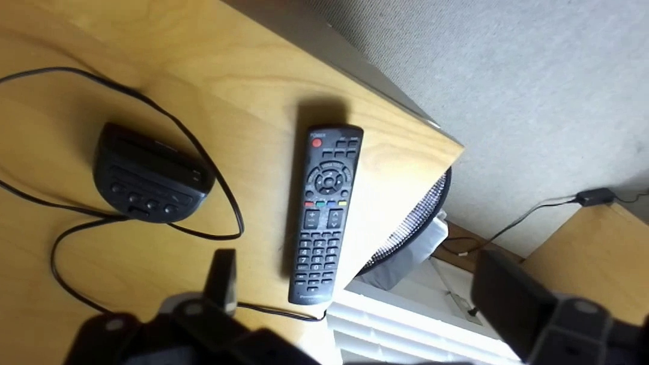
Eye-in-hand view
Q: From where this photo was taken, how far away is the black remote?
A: 43.2 cm.
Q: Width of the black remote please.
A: 4.6 cm.
